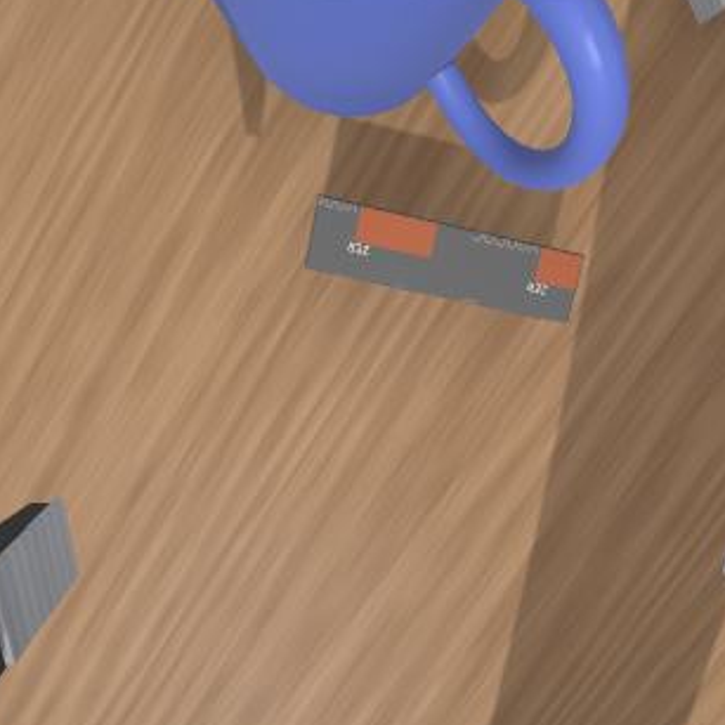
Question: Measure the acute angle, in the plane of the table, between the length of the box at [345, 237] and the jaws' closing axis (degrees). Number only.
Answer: 12

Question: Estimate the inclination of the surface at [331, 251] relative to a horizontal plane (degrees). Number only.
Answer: 0

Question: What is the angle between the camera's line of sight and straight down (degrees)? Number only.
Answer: 9

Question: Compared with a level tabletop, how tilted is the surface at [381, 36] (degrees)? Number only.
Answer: 86

